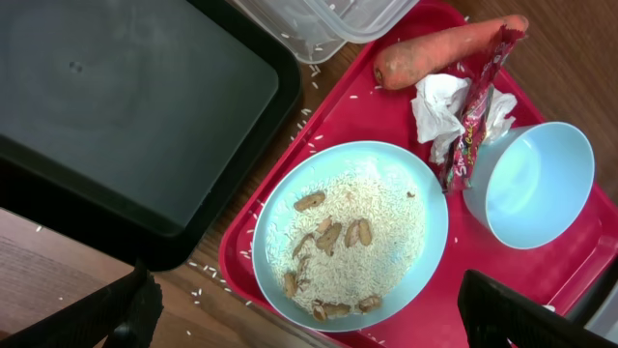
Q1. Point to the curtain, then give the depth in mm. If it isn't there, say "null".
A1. null

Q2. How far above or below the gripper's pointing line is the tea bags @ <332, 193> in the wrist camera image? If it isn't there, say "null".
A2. null

Q3. Can you see the black tray?
A3. Yes.

